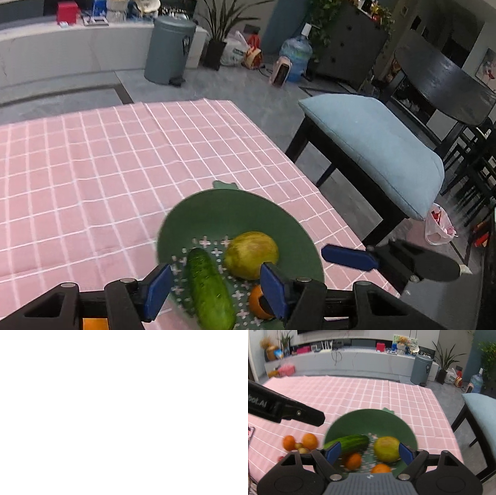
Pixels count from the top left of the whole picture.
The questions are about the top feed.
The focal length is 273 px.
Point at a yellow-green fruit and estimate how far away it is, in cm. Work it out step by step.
Pixel: (252, 254)
Edge pixels: (229, 272), (270, 236)
Apparent size = √((270 - 229)² + (272 - 236)²) = 55 px
Actual size ≈ 6.2 cm
Distance = focal length · actual size / apparent size = 273 · 6.2 / 55 = 30.8 cm
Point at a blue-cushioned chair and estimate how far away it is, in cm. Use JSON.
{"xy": [371, 150], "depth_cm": 54.1}
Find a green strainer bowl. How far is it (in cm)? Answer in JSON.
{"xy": [244, 212], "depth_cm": 35.4}
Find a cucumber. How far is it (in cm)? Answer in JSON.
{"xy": [211, 297], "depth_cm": 24.0}
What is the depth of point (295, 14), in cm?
196.3
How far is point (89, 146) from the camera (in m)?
0.400
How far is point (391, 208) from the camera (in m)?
0.551
